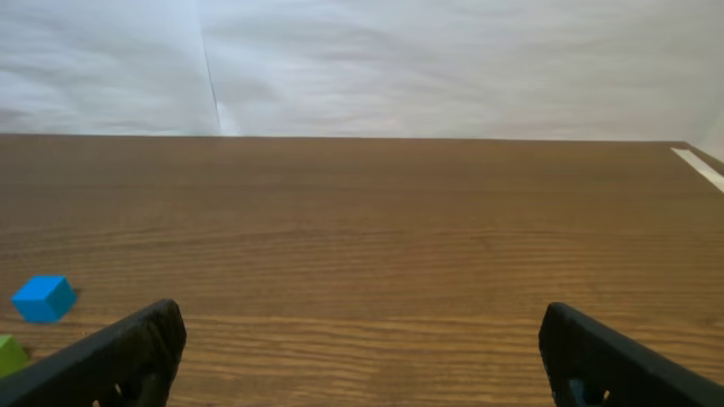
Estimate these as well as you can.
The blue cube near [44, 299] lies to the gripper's left.
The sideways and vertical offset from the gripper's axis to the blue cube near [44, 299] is 0.25 m to the left and 0.13 m down.
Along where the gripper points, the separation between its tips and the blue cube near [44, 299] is 0.15 m.
